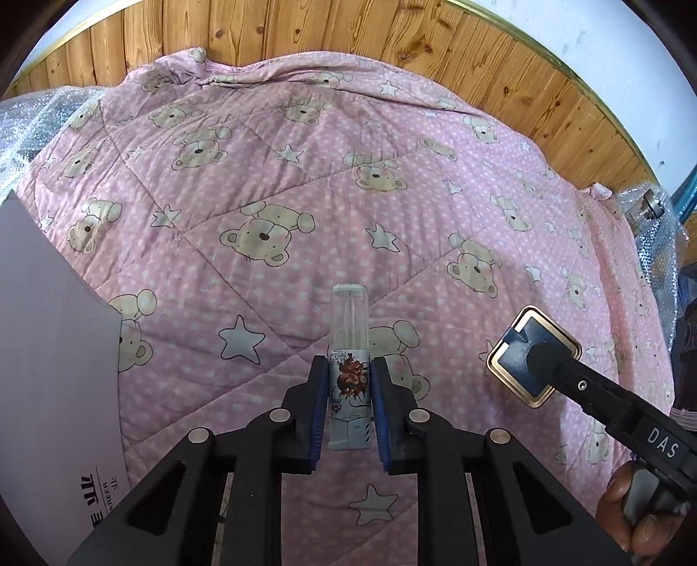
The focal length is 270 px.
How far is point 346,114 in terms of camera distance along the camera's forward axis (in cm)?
27.3

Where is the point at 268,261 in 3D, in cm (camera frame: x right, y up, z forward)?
(-5.4, 2.3, 17.4)

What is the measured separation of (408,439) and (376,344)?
0.09 m

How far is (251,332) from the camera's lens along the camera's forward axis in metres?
0.15

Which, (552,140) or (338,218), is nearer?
(338,218)

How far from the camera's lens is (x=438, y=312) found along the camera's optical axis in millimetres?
185

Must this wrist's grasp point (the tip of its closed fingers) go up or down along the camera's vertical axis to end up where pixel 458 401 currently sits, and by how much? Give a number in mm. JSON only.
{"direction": "down", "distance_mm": 36}

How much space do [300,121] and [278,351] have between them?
9.83 inches

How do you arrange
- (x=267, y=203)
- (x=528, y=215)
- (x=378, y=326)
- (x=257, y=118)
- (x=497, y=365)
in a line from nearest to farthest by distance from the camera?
(x=497, y=365) → (x=378, y=326) → (x=267, y=203) → (x=257, y=118) → (x=528, y=215)

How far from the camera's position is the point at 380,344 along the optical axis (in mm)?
165

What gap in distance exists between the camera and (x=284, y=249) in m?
0.18

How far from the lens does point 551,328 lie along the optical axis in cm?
11.8

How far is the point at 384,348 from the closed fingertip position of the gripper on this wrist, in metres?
0.04

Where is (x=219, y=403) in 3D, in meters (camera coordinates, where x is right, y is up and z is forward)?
(-0.071, -0.060, 0.127)

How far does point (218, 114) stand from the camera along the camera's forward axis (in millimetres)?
234

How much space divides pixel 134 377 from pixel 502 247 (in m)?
0.33

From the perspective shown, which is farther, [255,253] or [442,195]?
[442,195]

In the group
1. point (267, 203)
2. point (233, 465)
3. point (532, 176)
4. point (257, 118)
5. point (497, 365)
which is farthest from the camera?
point (532, 176)

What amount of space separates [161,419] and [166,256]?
0.11 meters

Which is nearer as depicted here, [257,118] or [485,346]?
[485,346]

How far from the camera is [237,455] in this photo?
0.06 meters

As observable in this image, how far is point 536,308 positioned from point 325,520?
0.557 feet

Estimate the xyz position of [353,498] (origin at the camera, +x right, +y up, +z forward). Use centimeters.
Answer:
(0.3, -11.4, 11.8)

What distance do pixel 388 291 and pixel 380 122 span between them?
23.9 cm

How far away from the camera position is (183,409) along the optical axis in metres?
0.12

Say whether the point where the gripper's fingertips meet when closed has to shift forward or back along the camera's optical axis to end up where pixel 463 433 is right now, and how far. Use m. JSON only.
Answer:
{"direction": "back", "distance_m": 0.059}

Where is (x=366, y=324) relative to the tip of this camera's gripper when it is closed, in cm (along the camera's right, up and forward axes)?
(0.9, 2.0, 0.2)
